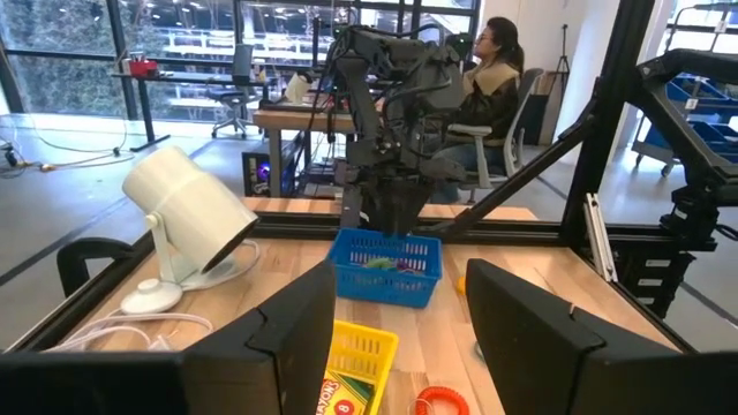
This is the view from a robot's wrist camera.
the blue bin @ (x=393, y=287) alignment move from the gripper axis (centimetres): right by 1.8; down by 20.4
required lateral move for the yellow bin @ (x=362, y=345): left
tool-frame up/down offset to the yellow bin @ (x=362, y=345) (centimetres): down by 19.7
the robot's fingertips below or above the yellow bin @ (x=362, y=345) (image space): above
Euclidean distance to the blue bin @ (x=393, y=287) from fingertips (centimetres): 38.6
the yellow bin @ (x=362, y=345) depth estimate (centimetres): 37.1
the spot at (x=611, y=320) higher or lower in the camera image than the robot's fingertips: lower
